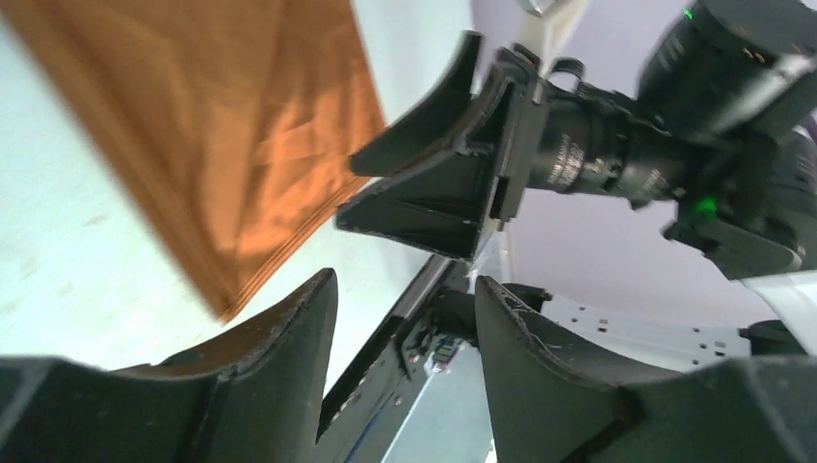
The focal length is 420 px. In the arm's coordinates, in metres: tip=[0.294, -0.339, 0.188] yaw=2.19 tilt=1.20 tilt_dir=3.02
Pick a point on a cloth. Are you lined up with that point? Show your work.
Cloth: pixel (217, 89)
Where the gripper would land if lowered vertically: (143, 246)
Offset right in the picture ≈ 0.048 m
Offset up in the picture ≈ 0.096 m
Picture right, in the arm's axes = (cos(yaw), sin(yaw)) = (cos(2.19), sin(2.19)) = (-0.580, 0.814)
Picture up, in the arm's axes = (-sin(yaw), cos(yaw)) = (-0.814, -0.580)
Move = offset right × picture right + offset up × picture up = 0.048 × (-0.580, 0.814) + 0.096 × (-0.814, -0.580) = (-0.106, -0.017) m
Goal = tip + move = (0.294, -0.339) + (-0.106, -0.017) = (0.188, -0.356) m
Length of the move = √((-0.106)² + (-0.017)²) = 0.107 m
Lined up (within 0.02 m)? 0.107 ≥ 0.02, so no
